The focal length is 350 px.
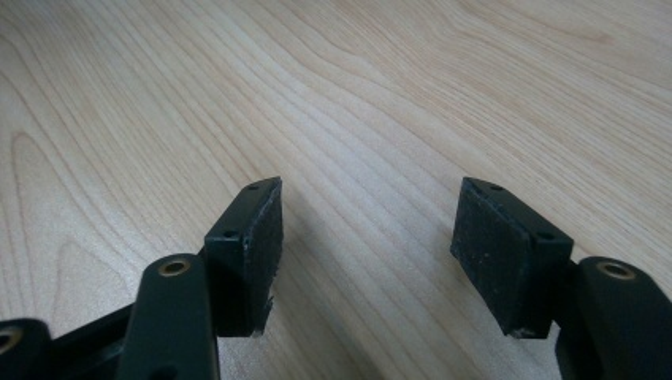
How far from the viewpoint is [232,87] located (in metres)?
0.144

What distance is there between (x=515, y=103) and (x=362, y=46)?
7.0cm

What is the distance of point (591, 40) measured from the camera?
154mm

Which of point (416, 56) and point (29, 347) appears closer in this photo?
point (29, 347)

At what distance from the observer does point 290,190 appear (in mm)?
118

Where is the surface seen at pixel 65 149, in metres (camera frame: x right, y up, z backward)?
(-0.103, 0.015, -0.130)

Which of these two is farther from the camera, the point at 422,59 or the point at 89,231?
the point at 422,59

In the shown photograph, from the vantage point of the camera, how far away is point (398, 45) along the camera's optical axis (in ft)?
0.510

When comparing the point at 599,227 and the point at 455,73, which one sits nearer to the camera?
the point at 599,227

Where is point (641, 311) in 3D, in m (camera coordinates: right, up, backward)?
(0.048, -0.019, -0.054)

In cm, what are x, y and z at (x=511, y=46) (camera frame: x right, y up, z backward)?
(7.9, 6.4, -15.3)

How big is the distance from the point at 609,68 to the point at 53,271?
0.221m

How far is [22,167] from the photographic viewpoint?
126 millimetres

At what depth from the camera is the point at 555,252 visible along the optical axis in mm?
64

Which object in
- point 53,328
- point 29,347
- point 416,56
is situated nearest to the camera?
point 29,347

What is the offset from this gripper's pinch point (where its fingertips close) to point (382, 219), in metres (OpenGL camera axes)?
(0.007, -0.003, 0.000)

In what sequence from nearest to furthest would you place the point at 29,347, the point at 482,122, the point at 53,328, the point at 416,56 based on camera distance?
the point at 29,347
the point at 53,328
the point at 482,122
the point at 416,56

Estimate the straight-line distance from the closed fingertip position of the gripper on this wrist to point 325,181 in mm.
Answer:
17

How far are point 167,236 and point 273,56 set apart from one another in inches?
3.55

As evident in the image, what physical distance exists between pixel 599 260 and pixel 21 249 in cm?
15.7

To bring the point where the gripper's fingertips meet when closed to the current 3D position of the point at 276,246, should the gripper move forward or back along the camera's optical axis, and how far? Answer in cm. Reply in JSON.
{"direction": "back", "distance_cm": 2.0}

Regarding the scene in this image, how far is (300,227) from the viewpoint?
11.1cm

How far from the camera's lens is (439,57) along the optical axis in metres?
0.150

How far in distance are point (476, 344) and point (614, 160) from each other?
8.5cm

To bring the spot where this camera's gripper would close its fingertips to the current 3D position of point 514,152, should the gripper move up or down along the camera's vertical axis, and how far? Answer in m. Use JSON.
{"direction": "up", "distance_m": 0.020}

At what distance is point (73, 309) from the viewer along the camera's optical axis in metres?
0.100

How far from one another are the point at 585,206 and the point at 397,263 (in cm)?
6.6
